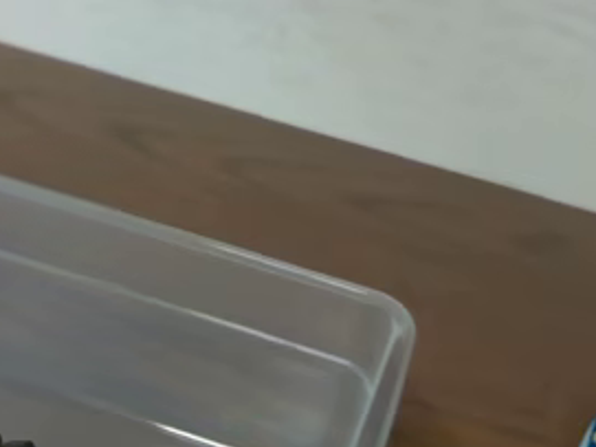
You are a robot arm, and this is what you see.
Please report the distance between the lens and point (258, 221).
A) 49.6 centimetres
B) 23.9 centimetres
A)

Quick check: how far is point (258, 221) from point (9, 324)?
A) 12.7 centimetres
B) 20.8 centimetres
B)

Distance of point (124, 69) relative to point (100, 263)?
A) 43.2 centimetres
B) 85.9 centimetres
A)

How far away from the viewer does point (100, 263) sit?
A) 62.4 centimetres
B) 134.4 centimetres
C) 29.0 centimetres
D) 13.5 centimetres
C)

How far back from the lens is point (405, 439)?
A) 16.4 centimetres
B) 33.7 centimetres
B)

